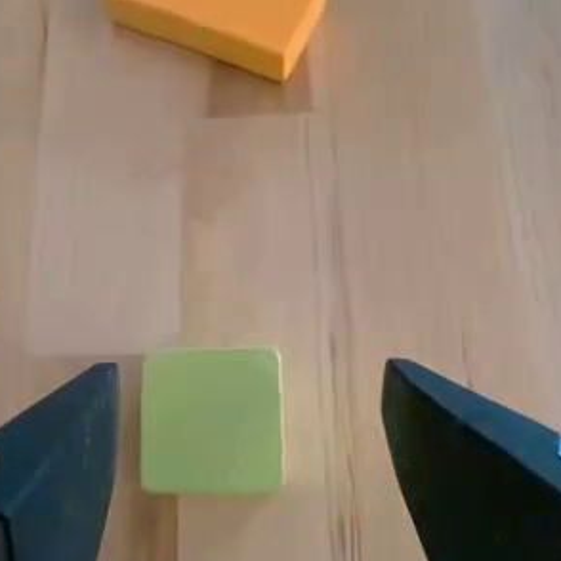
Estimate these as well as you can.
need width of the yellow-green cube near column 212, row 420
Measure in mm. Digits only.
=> 30
